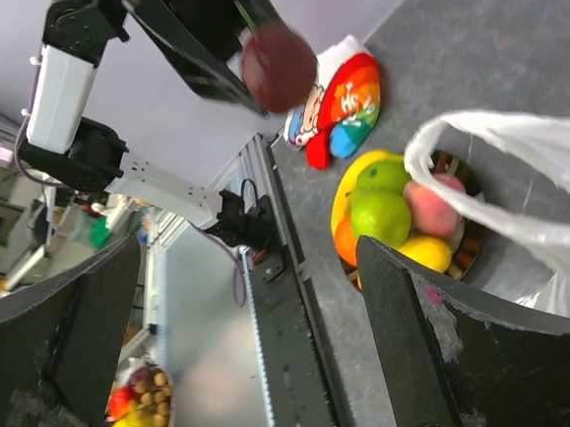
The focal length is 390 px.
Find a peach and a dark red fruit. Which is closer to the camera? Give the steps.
Peach: at (435, 219), depth ≈ 44.3 cm
Dark red fruit: at (280, 65), depth ≈ 25.8 cm
Depths: 25.8 < 44.3
Answer: dark red fruit
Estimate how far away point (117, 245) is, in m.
0.131
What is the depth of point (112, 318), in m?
0.120
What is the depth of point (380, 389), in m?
0.488
